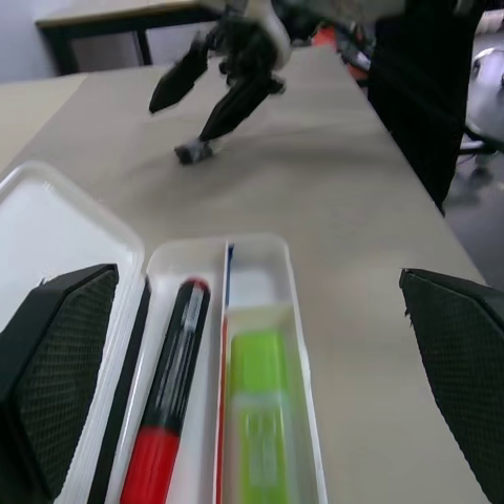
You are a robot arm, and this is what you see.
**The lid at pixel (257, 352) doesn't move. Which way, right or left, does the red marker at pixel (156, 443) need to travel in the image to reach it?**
Right

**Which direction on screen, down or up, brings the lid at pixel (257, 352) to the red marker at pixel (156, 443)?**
Down

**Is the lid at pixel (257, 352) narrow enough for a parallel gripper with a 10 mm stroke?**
No

